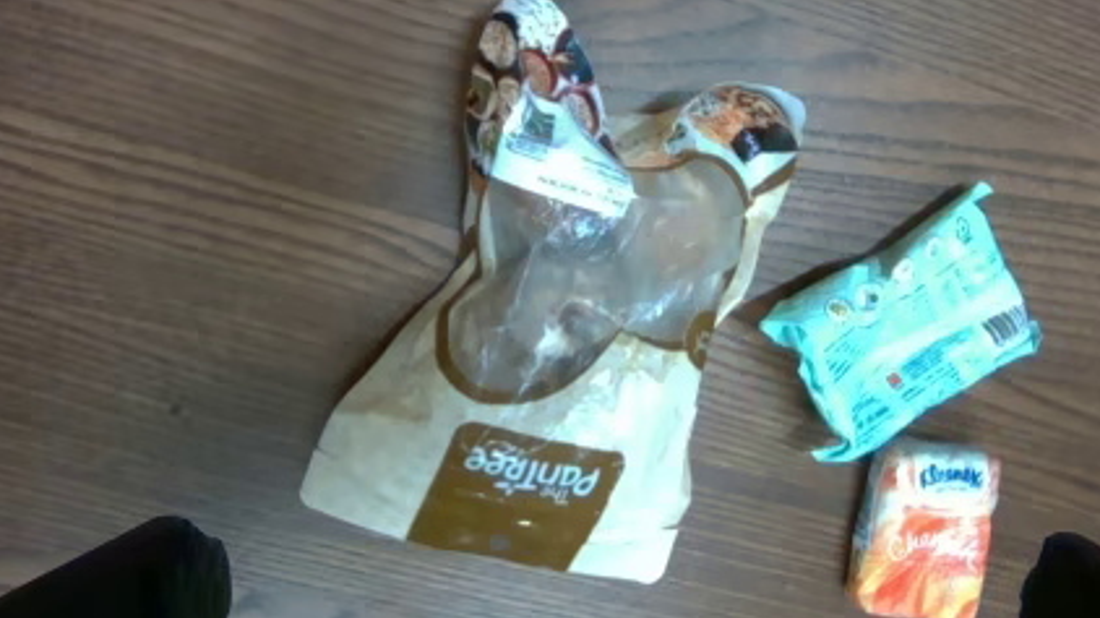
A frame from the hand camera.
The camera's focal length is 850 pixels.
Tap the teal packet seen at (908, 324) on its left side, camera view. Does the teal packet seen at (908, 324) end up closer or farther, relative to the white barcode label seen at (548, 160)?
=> Farther.
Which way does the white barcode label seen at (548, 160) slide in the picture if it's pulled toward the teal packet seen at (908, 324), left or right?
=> Right.
